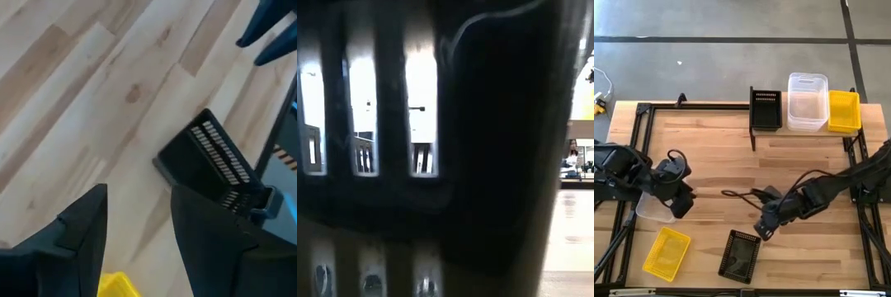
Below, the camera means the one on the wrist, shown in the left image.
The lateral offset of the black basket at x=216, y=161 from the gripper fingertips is 14.4 cm right.
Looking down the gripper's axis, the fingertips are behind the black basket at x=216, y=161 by 30.1 cm.
